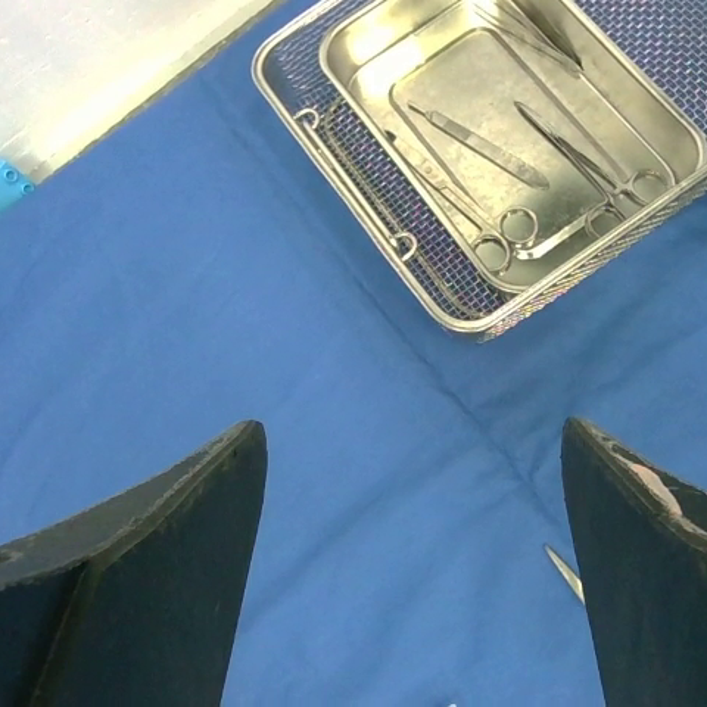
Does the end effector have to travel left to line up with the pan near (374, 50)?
Yes

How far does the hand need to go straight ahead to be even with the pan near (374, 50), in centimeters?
38.4 centimeters

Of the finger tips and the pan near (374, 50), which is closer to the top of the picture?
The pan near (374, 50)

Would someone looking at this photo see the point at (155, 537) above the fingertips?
No

